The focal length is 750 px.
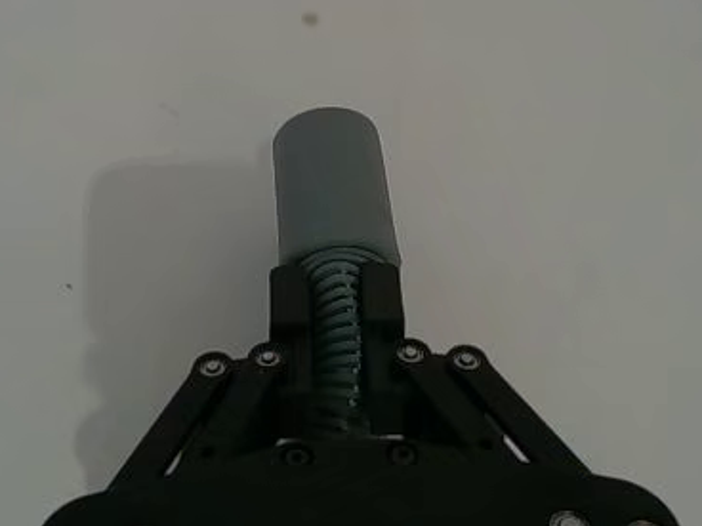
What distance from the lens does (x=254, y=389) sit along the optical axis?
0.14 meters

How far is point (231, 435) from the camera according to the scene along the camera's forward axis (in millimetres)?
134

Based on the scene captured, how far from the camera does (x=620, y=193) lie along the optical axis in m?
0.22

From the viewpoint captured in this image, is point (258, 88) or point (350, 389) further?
point (258, 88)

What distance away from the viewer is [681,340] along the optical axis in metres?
0.21

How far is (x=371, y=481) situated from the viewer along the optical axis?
0.380 ft

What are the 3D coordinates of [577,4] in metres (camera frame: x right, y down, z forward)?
(0.078, -0.089, 0.256)

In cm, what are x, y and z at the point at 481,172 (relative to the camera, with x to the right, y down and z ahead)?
(3.9, -2.7, 22.4)

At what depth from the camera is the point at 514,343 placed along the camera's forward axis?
20.3 centimetres

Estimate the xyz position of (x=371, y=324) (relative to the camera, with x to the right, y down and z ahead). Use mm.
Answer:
(4, 13, 158)

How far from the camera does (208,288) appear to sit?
0.670ft

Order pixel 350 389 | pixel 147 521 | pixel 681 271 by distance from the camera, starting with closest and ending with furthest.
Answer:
pixel 147 521, pixel 350 389, pixel 681 271

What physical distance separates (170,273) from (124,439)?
45 mm

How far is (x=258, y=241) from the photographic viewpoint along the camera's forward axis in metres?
0.21

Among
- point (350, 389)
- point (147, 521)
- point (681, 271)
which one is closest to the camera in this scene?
point (147, 521)

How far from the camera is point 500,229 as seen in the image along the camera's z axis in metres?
0.22

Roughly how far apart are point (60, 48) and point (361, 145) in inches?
4.52

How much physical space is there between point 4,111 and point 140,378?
0.321 ft

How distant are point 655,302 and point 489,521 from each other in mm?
123

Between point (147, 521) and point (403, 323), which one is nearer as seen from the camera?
point (147, 521)

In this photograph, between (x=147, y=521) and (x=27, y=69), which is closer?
(x=147, y=521)

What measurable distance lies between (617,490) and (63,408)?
13.2 cm
